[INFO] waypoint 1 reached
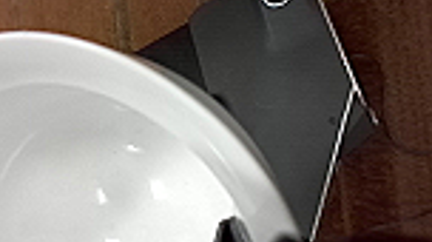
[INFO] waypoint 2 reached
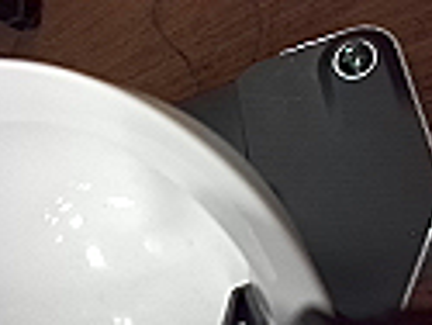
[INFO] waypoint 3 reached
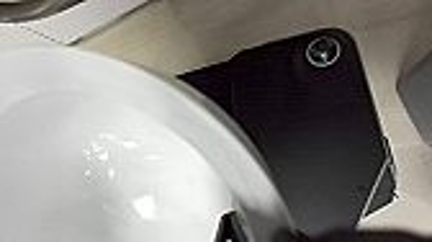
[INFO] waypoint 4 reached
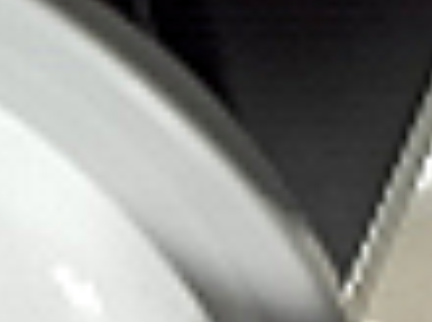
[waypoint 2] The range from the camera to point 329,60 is 433 mm.
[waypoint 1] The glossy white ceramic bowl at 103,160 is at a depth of 158 mm.
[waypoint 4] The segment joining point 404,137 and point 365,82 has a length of 36 mm.
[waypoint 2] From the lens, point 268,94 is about 472 mm away.
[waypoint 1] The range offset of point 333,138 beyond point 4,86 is 238 mm.
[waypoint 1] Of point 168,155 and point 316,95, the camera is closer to point 168,155.
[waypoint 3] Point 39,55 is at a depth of 118 mm.
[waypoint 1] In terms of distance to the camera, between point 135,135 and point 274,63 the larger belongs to point 274,63.
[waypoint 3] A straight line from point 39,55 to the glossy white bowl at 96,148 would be 65 mm long.
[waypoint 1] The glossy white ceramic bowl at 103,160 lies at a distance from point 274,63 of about 334 mm.
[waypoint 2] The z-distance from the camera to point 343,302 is 367 mm.
